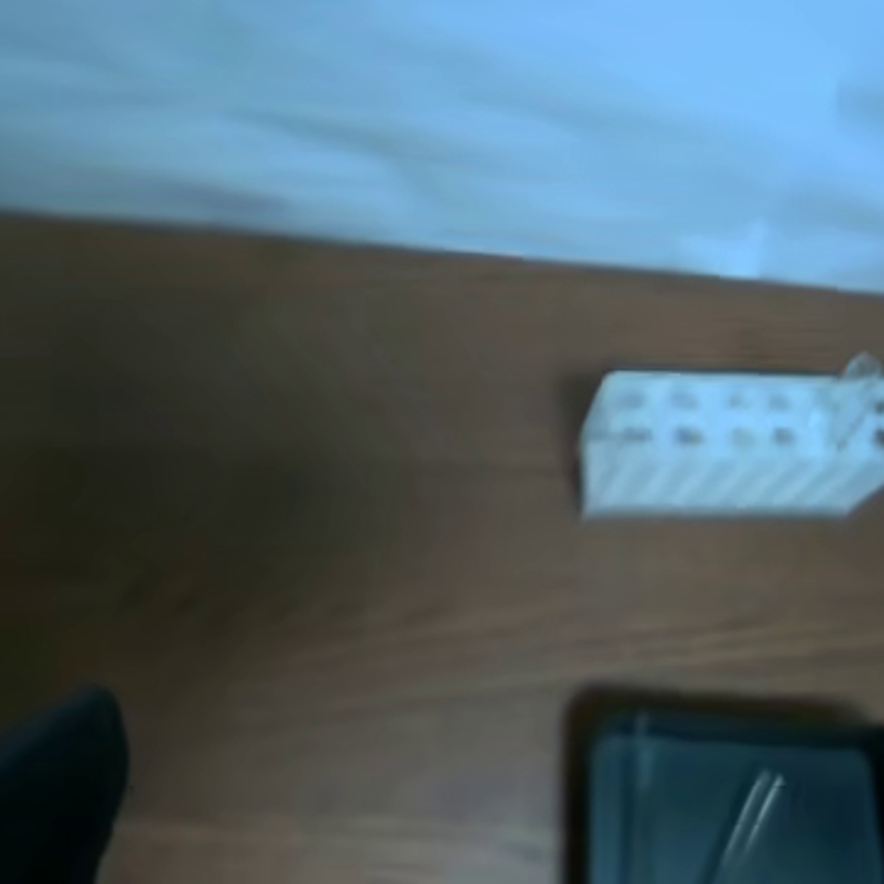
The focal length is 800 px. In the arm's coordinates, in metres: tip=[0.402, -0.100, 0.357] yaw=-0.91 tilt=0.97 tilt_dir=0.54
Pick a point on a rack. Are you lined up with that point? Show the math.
Rack: at (745, 443)
Going straight down, the gripper lands at: (423, 835)
Offset right in the picture ≈ 0.162 m
Offset up in the picture ≈ 0.205 m
Picture right, in the arm's axes = (cos(yaw), sin(yaw)) = (cos(-0.91), sin(-0.91)) = (0.614, -0.790)
Picture up, in the arm's axes = (-sin(yaw), cos(yaw)) = (0.790, 0.614)
Move = offset right · picture right + offset up · picture up = 0.162 · (0.614, -0.790) + 0.205 · (0.790, 0.614) = (0.261, -0.002) m
New position = tip + move = (0.402, -0.100) + (0.261, -0.002) = (0.663, -0.102) m
Distance to move = √(0.261² + (-0.002)²) = 0.261 m
Lined up (within 0.02 m)? 0.261 ≥ 0.02, so no
